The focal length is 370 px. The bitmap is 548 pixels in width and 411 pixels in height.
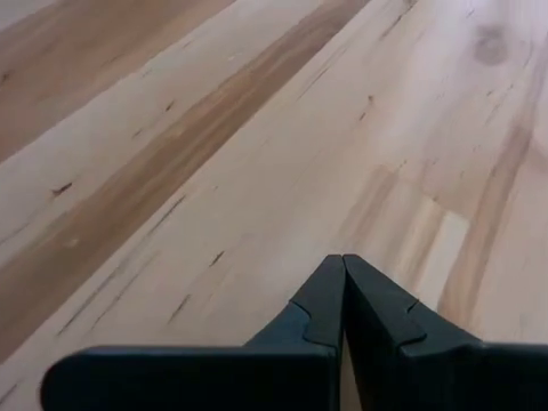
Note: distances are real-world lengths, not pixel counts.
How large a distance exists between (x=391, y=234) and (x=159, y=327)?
2.97 inches

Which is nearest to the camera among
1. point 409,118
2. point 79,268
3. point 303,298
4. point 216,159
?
point 303,298

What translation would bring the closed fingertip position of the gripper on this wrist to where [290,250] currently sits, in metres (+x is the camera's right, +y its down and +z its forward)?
(-0.016, -0.006, 0.006)

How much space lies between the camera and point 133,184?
0.384 ft

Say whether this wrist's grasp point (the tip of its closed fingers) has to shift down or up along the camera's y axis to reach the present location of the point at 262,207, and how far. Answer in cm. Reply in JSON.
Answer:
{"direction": "up", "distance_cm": 2.0}

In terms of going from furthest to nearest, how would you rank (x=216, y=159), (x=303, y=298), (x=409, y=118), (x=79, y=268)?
(x=409, y=118) → (x=216, y=159) → (x=79, y=268) → (x=303, y=298)

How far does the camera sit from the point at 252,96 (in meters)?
0.14

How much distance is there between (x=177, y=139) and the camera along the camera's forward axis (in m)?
0.13

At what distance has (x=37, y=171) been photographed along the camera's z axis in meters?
0.12

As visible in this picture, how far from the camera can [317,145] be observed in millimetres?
134

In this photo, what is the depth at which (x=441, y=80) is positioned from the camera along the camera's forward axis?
0.528ft

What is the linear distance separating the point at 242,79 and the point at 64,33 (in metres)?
0.07

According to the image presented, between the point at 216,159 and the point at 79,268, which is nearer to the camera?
the point at 79,268

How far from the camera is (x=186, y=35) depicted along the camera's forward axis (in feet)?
0.49

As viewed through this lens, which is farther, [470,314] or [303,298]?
[470,314]

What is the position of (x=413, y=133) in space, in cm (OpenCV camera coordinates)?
(5.6, -2.9, 14.4)

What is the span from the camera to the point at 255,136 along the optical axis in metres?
0.13

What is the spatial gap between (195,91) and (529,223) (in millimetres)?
134

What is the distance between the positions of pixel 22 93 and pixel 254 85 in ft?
0.25

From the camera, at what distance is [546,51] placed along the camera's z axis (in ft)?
0.61

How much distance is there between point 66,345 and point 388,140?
0.12m

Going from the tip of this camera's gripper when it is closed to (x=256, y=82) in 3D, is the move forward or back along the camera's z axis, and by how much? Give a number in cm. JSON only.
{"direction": "forward", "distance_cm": 3.6}

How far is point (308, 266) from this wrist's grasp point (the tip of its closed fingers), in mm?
12

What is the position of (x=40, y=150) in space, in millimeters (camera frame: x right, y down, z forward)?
(-70, -17, 118)

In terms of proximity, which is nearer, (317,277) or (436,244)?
(317,277)

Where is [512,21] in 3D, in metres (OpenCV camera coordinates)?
(0.133, -0.103, 0.194)

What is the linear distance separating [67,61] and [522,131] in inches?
7.21
